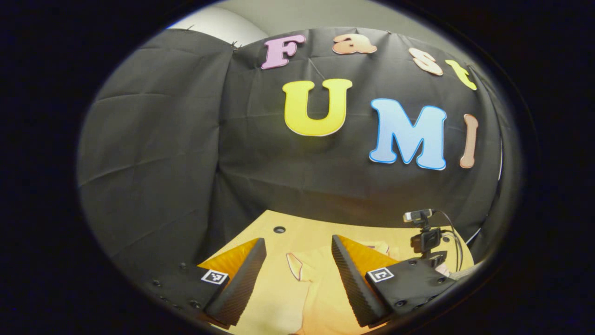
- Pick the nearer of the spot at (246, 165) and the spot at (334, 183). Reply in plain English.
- The spot at (334, 183), by the look of it.
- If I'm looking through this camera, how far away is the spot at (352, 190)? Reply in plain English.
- The spot at (352, 190) sits about 0.66 m away.
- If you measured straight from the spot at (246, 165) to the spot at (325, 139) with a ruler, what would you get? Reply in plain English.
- Somewhere around 0.47 m.
